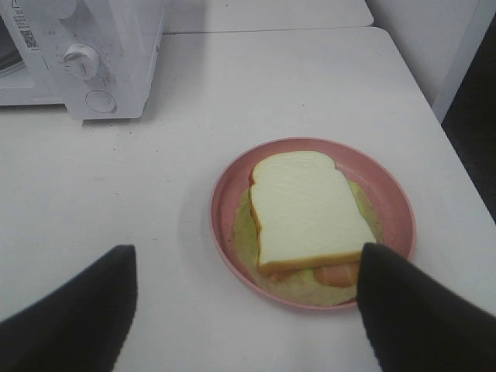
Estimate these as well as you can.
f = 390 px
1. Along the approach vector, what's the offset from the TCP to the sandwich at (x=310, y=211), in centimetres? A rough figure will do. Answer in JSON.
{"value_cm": 23}
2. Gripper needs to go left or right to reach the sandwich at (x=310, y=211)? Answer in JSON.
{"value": "right"}
